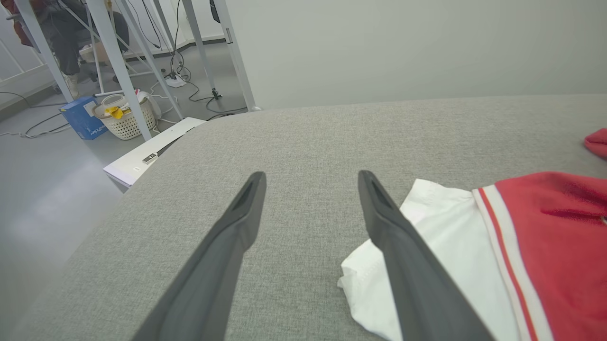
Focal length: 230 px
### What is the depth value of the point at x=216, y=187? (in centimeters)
24.6 centimeters

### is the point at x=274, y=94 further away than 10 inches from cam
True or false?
true

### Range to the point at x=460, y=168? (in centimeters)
21.0 centimeters

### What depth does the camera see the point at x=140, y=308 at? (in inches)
6.3 inches

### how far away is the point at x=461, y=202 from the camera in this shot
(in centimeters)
18.2 centimeters

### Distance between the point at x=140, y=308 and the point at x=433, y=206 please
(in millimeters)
234 millimeters

